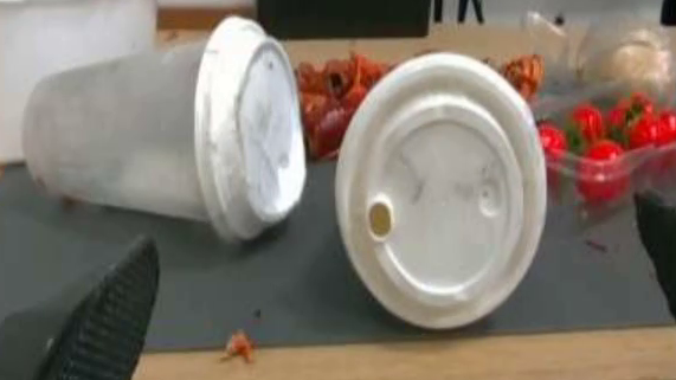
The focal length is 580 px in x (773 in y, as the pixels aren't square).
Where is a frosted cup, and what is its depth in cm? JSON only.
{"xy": [186, 131], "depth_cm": 27.4}
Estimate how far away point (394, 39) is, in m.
0.76
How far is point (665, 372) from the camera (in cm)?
24.3
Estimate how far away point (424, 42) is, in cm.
74.6
